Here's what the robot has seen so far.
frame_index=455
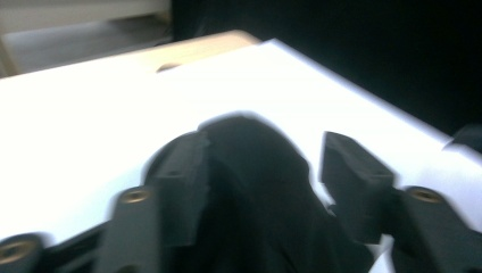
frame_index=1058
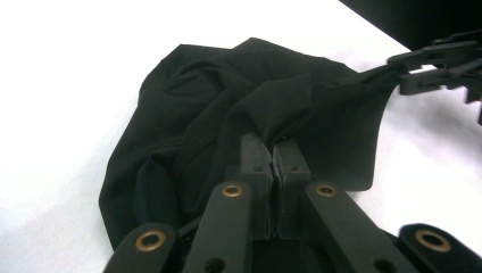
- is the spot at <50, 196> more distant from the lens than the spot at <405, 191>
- no
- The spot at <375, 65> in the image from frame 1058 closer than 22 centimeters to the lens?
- no
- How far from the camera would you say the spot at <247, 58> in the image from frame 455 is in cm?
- Approximately 47.1 centimeters.
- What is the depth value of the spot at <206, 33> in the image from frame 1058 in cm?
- It's 29.1 centimeters away.
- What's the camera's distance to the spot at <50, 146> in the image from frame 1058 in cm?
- 15.9 centimeters or so.
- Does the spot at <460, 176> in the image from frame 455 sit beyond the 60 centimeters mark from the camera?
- no
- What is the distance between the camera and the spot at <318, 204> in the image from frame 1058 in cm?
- Depth: 6.5 centimeters.
